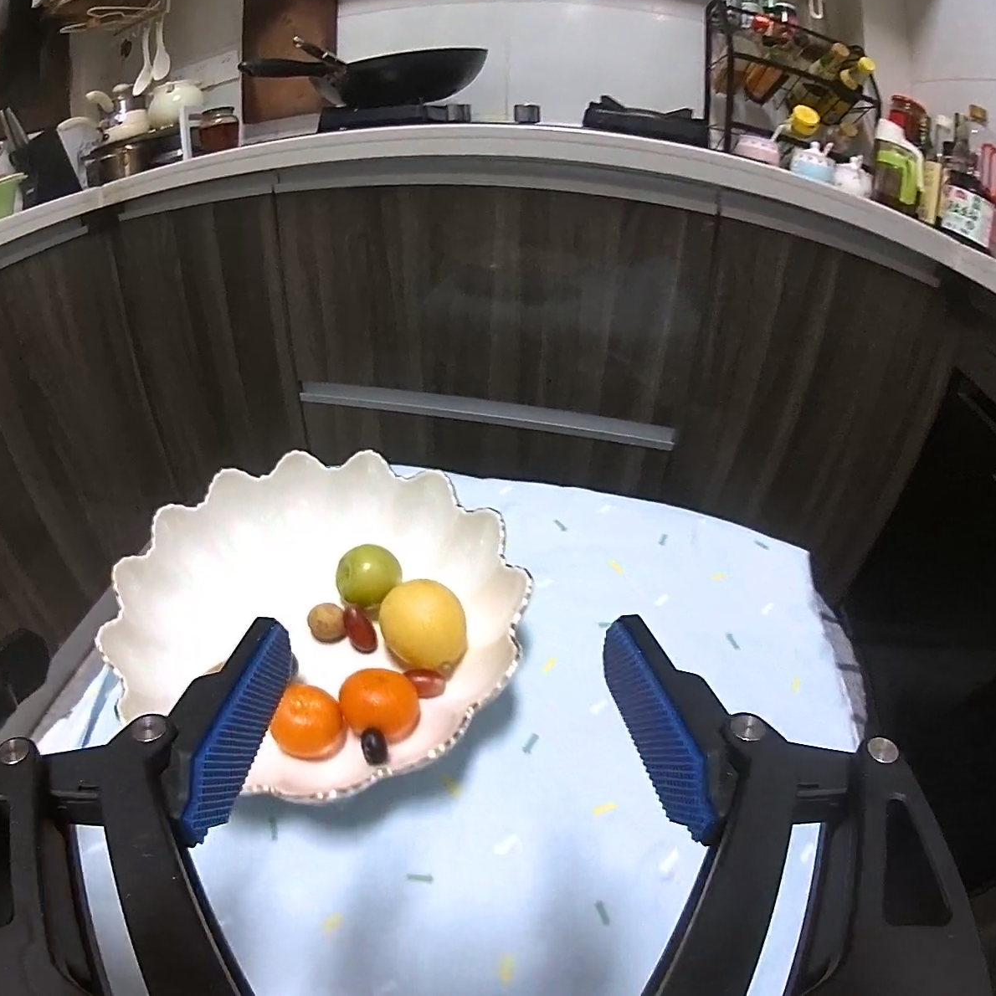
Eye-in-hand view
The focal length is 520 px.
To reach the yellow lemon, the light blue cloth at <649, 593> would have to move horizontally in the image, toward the left.
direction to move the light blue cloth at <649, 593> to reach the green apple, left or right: left
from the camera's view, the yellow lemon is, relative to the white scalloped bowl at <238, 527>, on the right.
